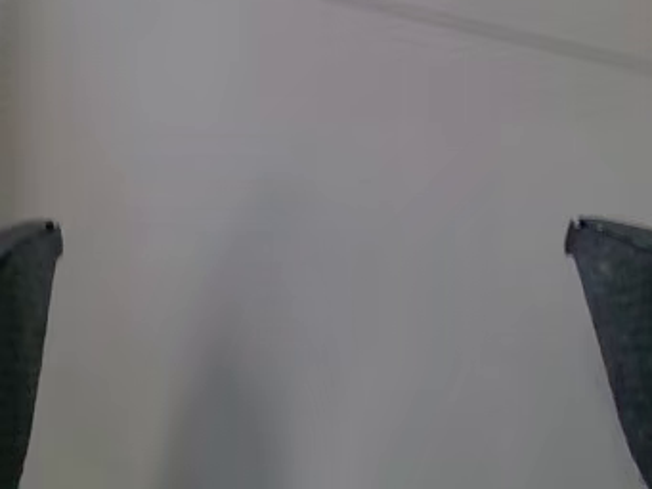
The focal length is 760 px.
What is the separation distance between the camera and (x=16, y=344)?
79 millimetres

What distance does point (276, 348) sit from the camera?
15.6 cm

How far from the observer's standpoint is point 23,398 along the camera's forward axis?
0.267 feet

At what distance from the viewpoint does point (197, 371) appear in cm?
14.9

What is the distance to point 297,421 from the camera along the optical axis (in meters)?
0.15

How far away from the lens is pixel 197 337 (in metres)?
0.15

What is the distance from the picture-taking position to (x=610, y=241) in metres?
0.10

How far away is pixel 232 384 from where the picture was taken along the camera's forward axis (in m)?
0.15
